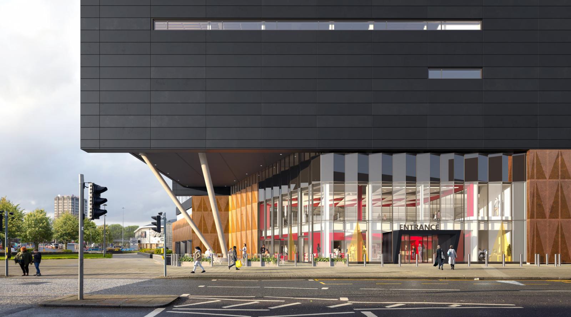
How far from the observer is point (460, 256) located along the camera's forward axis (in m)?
40.7

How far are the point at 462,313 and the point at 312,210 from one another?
28.8 metres

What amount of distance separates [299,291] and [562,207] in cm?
2902

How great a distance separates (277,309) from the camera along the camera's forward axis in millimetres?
14430

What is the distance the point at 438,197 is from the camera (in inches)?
1607

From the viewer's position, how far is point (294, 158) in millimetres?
45719

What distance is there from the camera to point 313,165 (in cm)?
4272

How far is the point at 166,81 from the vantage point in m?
41.4

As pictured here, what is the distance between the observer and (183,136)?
41000 millimetres

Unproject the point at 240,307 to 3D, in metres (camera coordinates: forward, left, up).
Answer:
(14.91, 1.25, -4.15)

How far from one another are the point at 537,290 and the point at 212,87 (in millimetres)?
28270

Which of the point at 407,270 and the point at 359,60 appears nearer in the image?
the point at 407,270

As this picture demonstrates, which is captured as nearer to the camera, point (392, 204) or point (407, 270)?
point (407, 270)

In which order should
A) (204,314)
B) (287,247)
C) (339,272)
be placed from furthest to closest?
1. (287,247)
2. (339,272)
3. (204,314)

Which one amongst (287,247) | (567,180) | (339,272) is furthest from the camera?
(287,247)

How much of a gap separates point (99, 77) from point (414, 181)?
83.9ft

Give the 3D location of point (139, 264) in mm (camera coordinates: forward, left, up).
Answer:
(45062, 12261, -8945)

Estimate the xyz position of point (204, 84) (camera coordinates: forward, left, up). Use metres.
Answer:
(41.47, 6.26, 5.72)

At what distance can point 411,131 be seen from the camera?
134ft

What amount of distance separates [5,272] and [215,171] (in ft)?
96.5

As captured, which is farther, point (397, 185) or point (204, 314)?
point (397, 185)

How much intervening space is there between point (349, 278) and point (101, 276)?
43.1 feet

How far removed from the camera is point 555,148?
134 ft
